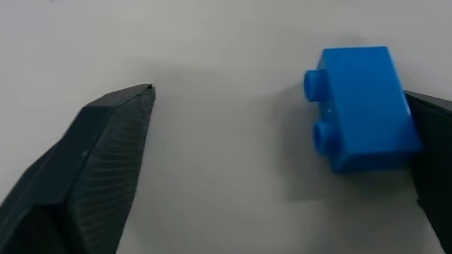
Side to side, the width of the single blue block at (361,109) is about 2.4 centimeters.
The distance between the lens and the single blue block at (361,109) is 8.8 centimeters.
